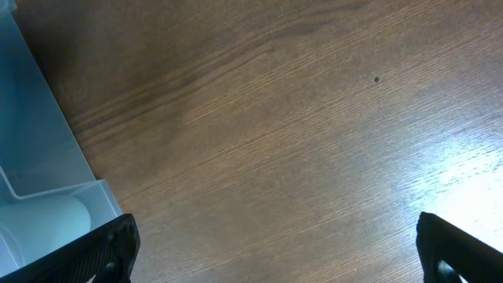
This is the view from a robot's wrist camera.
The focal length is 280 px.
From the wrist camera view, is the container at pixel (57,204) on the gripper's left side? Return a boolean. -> true
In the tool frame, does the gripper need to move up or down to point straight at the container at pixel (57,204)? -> down
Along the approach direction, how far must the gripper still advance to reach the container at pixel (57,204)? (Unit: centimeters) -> around 13.3 centimeters
